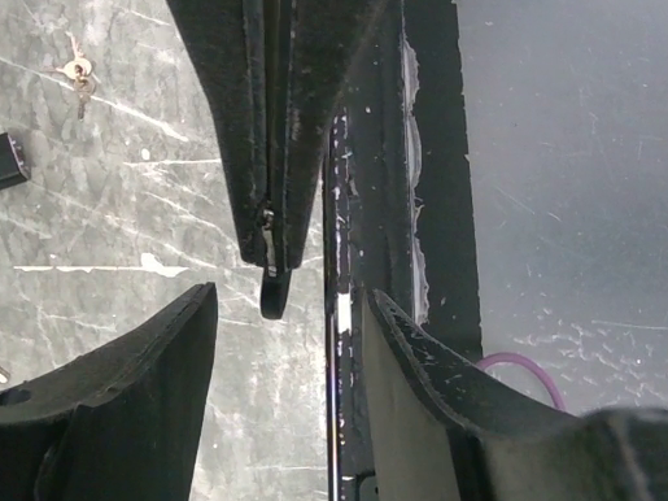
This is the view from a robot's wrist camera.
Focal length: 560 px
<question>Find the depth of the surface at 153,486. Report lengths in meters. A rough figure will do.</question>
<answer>Looking through the camera, the surface at 153,486 is about 0.09 m away.</answer>
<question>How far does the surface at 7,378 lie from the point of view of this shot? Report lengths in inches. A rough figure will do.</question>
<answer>The surface at 7,378 is at a depth of 14 in.</answer>
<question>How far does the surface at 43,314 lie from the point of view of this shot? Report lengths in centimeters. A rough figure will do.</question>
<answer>Measured from the camera, the surface at 43,314 is 37 cm away.</answer>
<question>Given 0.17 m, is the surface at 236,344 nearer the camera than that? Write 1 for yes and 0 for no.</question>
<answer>0</answer>
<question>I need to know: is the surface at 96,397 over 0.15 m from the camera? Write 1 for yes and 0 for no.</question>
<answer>0</answer>
